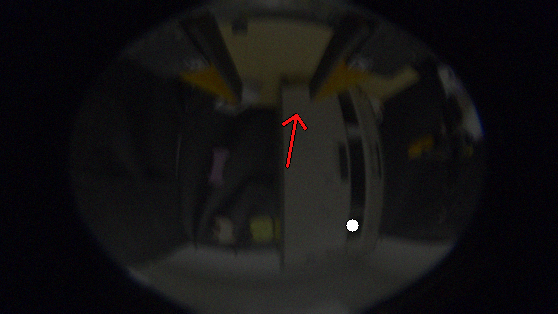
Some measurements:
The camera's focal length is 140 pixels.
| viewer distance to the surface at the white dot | 66.8 centimetres |
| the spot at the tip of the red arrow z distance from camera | 55.5 centimetres |
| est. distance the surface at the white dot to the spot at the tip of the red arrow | 79.2 centimetres |
